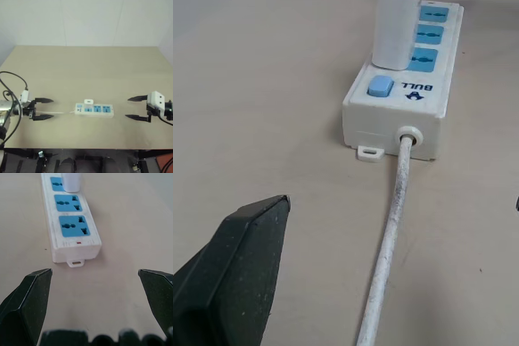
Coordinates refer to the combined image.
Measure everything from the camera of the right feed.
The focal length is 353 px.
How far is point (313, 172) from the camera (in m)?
0.196
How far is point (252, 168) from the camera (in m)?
0.196
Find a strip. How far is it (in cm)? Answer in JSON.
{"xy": [397, 113], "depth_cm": 18.4}
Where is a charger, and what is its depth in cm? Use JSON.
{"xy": [397, 19], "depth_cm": 19.0}
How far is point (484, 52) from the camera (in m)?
0.299
